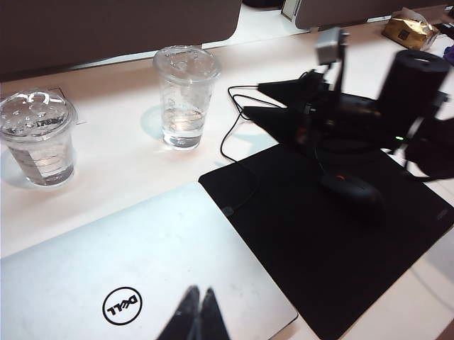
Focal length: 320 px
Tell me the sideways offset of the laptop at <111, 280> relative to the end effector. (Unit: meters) Approximately 0.129 m to the left.
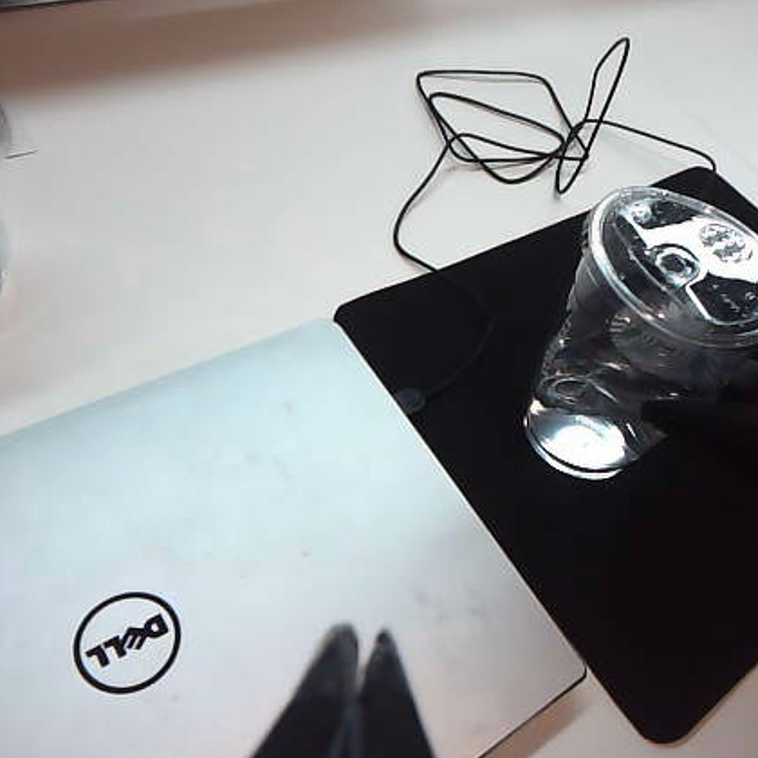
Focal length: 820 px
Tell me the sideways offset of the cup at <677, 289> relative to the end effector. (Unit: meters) Approximately 0.105 m to the right.
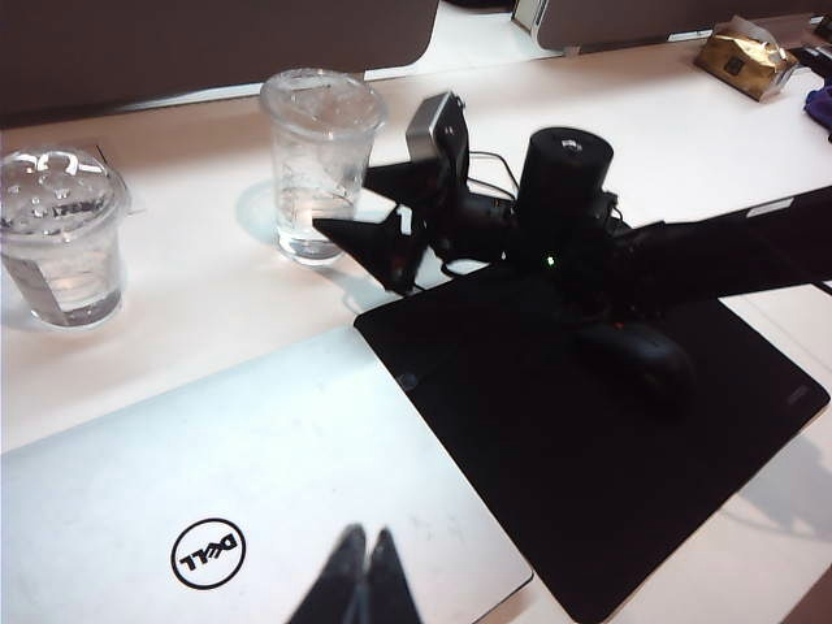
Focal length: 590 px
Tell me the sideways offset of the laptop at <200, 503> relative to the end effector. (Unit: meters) Approximately 0.130 m to the left.
